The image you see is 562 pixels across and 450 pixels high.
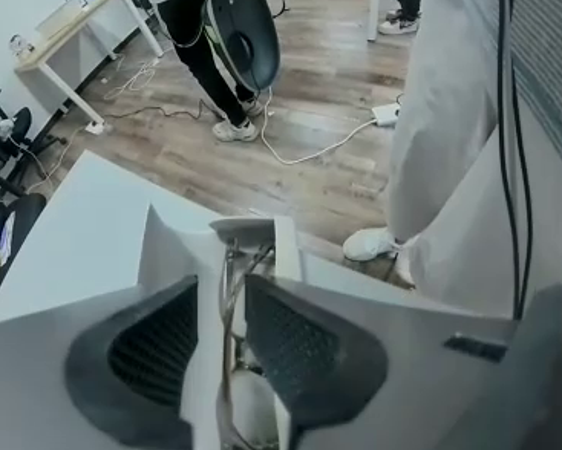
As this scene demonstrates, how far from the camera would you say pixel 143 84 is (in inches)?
58.41

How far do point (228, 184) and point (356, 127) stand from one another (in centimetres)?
65.6

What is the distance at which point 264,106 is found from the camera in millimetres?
1150

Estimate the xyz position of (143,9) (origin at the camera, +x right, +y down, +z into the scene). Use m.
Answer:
(-1.619, -2.670, 1.712)

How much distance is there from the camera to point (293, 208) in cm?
97.5

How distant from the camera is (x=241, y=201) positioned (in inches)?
40.16

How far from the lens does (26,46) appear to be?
0.77m

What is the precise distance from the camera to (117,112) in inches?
56.14

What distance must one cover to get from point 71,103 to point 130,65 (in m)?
0.91

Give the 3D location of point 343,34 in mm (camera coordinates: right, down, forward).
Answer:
(500, -1214, 1229)

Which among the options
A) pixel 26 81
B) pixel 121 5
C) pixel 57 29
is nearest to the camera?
pixel 57 29

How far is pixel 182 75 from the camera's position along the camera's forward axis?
1411 mm

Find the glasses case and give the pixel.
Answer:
[170,254]

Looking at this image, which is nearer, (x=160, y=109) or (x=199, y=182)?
(x=199, y=182)

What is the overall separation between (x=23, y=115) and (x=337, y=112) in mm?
2497

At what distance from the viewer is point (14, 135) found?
0.97 metres

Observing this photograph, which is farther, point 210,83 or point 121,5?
point 121,5

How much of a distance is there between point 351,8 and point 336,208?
1.63 metres
